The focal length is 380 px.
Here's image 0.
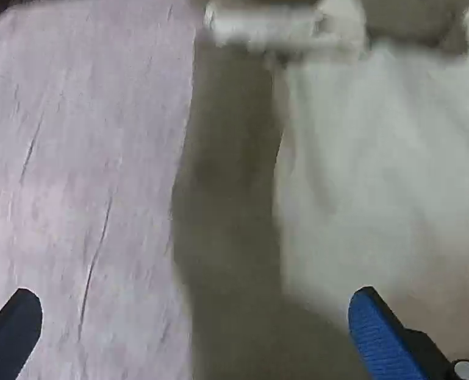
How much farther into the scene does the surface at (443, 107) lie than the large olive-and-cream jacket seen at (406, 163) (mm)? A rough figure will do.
approximately 54 millimeters
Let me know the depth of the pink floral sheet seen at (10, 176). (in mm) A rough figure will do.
approximately 264 millimeters
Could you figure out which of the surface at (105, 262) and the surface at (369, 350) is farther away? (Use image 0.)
the surface at (105, 262)
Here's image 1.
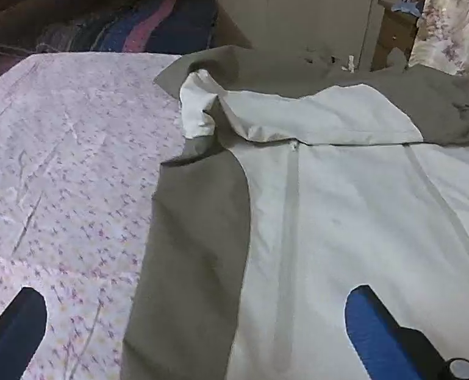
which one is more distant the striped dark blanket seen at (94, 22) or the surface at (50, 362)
the striped dark blanket seen at (94, 22)
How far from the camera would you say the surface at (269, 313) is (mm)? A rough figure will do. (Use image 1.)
approximately 230 millimeters
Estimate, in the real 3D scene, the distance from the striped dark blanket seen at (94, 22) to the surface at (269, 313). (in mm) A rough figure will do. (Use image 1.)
approximately 1611 millimeters
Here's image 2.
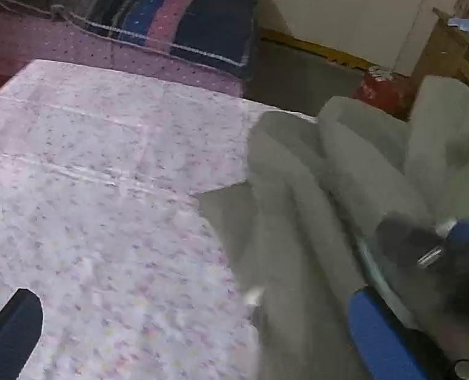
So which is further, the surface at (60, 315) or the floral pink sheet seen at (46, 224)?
the floral pink sheet seen at (46, 224)
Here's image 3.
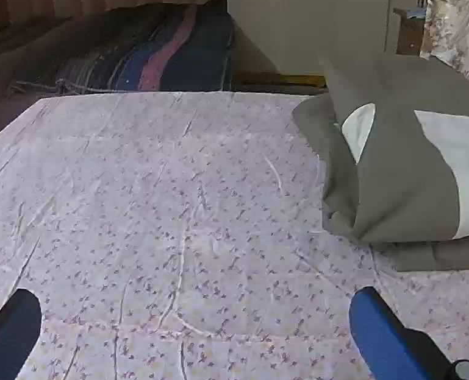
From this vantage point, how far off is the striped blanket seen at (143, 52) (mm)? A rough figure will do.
approximately 1565 millimeters
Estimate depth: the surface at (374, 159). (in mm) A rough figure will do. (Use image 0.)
approximately 284 millimeters
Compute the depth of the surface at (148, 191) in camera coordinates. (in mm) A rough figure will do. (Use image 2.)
approximately 315 millimeters
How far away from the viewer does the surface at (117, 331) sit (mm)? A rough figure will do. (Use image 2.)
approximately 225 millimeters
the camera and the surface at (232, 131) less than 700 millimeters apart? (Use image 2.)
yes
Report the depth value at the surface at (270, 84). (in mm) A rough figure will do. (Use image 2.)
approximately 2035 millimeters
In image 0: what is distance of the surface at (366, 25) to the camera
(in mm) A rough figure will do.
approximately 406 millimeters
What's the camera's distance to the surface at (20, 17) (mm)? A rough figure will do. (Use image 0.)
approximately 518 millimeters
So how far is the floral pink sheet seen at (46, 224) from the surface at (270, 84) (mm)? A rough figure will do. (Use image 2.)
approximately 1906 millimeters
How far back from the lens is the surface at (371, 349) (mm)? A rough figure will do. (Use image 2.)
approximately 95 millimeters
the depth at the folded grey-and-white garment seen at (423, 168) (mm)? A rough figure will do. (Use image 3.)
approximately 288 millimeters
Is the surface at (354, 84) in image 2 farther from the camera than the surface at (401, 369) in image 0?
yes
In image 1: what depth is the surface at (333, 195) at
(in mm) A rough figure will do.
approximately 319 millimeters
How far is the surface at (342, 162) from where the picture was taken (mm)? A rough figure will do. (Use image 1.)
approximately 361 millimeters
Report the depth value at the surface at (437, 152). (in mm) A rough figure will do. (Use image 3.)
approximately 310 millimeters
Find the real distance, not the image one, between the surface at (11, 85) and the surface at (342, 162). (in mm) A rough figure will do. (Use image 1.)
approximately 470 millimeters
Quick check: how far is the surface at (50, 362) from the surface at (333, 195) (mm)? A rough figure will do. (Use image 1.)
approximately 253 millimeters
